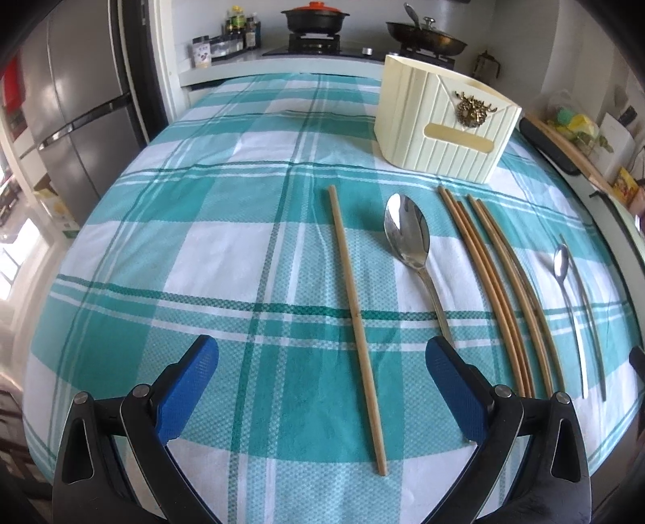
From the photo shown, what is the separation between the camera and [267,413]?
0.122 metres

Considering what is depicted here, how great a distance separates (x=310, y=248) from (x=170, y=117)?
2.417 feet

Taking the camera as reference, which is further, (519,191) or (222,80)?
(222,80)

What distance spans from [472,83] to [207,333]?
0.442m

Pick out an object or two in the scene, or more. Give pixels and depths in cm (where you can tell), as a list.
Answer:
- large steel spoon [411,246]: 18.6 cm
- single wooden chopstick [355,315]: 15.9 cm
- cream utensil holder [444,125]: 21.4 cm
- smaller spoon [562,261]
- teal plaid tablecloth [202,262]: 18.1 cm
- fridge [81,121]

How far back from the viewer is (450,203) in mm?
230

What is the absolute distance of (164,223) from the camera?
204 mm

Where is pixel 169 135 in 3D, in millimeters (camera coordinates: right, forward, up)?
(-256, 322, 222)

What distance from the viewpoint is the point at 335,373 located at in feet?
0.456

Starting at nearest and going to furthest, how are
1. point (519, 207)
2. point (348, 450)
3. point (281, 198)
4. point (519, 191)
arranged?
point (348, 450) → point (281, 198) → point (519, 207) → point (519, 191)

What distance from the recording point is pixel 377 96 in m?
0.443

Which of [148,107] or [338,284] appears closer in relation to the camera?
[338,284]

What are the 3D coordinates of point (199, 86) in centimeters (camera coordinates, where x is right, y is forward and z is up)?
(-37.4, 55.1, 55.9)

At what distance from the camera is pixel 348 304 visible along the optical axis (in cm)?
16.6

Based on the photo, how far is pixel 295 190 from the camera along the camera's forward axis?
233 millimetres

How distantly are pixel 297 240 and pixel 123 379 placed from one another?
0.174 m

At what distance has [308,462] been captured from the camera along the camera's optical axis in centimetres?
10.6

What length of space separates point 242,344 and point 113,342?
11.0 cm
